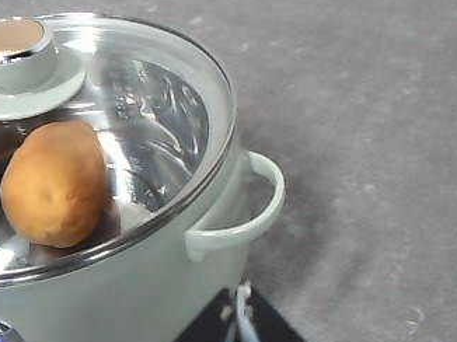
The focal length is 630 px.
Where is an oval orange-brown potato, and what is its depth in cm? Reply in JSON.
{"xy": [55, 181], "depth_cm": 38.6}
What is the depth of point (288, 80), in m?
0.63
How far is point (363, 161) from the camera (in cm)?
53.6
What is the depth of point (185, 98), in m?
0.42
